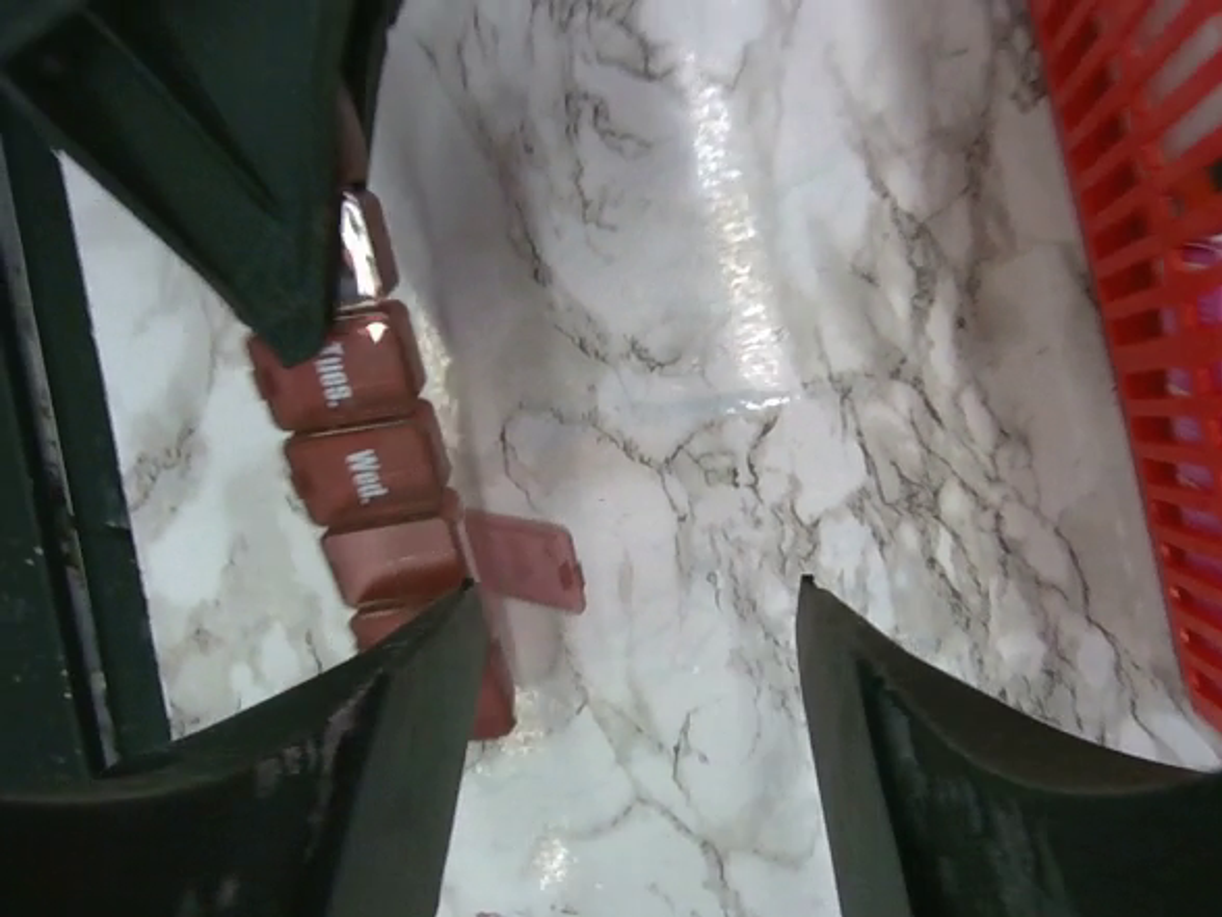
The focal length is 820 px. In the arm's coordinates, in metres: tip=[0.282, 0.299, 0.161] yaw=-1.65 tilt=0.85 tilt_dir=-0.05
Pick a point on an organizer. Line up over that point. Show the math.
Organizer: at (364, 448)
Spot straight below the gripper: (665, 548)
Gap right in the image: about -0.076 m
Gap up in the image: about 0.034 m
Image right, in the arm's axes = (cos(yaw), sin(yaw)) = (cos(-1.65), sin(-1.65)) = (-0.079, -0.997)
Image up, in the arm's axes = (-sin(yaw), cos(yaw)) = (0.997, -0.079)
Move = gap right * image right + gap up * image up = -0.076 * (-0.079, -0.997) + 0.034 * (0.997, -0.079) = (0.040, 0.073) m
Target = tip + move = (0.282, 0.299) + (0.040, 0.073) = (0.322, 0.372) m
Distance to move = sqrt(0.040^2 + 0.073^2) = 0.083 m
Lined up already (within 0.02 m)? 0.083 >= 0.02, so no
